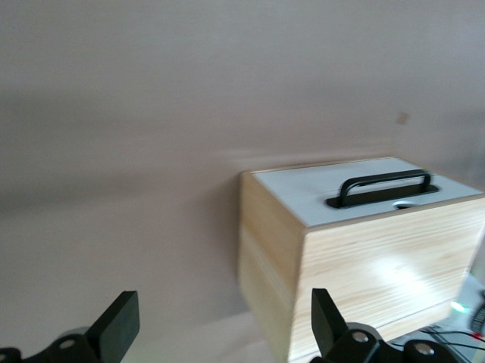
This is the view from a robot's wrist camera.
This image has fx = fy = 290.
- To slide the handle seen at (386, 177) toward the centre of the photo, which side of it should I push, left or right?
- right
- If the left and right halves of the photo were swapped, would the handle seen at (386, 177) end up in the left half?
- yes
